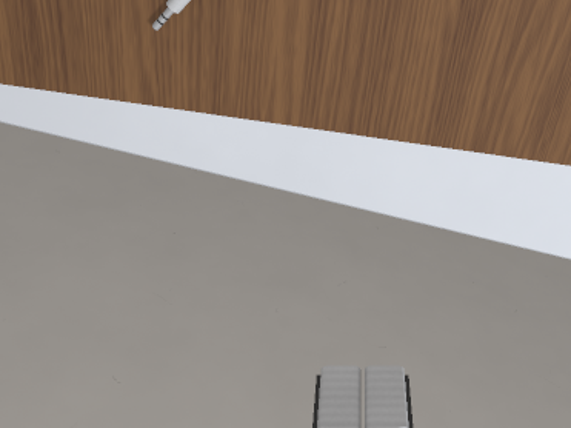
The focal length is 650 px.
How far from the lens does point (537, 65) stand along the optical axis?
304mm

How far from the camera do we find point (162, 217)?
0.55 metres

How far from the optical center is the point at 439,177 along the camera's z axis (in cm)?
34.3

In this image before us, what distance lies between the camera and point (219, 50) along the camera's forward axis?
320 mm

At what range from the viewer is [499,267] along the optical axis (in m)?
0.59
